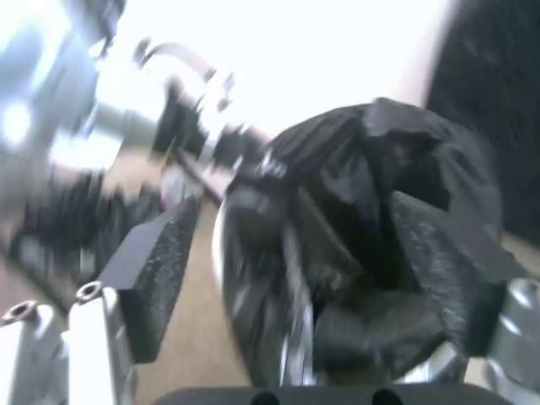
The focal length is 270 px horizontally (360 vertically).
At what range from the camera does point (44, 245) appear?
0.881 meters

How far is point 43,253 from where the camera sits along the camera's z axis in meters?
0.869

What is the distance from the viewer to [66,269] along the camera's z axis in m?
0.853

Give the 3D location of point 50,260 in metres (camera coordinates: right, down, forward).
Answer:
(-0.710, 0.141, 0.869)

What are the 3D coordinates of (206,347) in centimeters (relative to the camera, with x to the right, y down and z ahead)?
(-17.6, 29.4, 73.7)

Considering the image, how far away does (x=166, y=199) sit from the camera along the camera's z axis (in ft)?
3.738

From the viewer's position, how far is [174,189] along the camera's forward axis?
3.804 ft

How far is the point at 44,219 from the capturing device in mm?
885

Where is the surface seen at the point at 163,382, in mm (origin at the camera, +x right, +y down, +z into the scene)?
(-259, 324, 653)

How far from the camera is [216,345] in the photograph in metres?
0.746

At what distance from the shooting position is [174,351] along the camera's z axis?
2.359 feet

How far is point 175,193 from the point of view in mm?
1146
